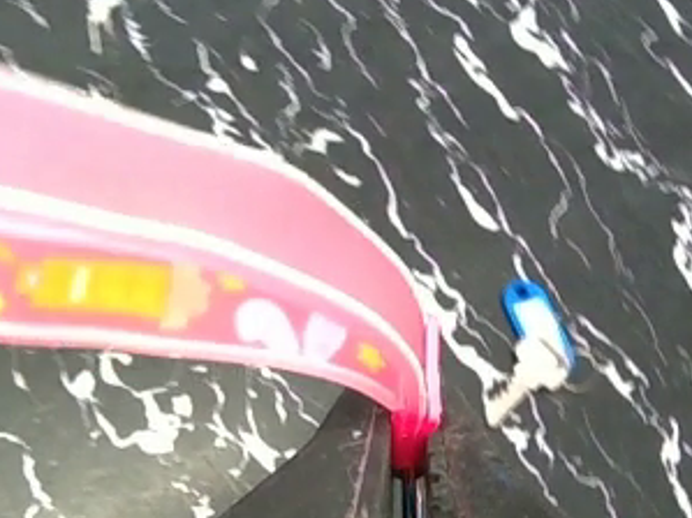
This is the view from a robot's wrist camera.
<question>How far is the surface at (487,373) to the surface at (216,68)?</question>
<answer>175mm</answer>
<question>In three-dimensional space, how far apart are the surface at (336,100) and the surface at (3,352)?</question>
<answer>186mm</answer>
<question>I want to know how far the surface at (10,403) is from the camera.</question>
<answer>301mm</answer>
<question>What's the camera's distance to the surface at (531,262)?</question>
<answer>417mm</answer>
<question>Distance of the surface at (487,373) from the lens?</question>
<answer>377mm</answer>
<question>Would the surface at (336,100) be farther from the viewpoint than the surface at (3,352)?</question>
<answer>yes</answer>
<question>For this image, determine the depth of the surface at (619,341).</question>
<answer>415mm</answer>
<question>Could you estimate how far the surface at (216,68) is from the camera?</question>
<answer>400mm</answer>
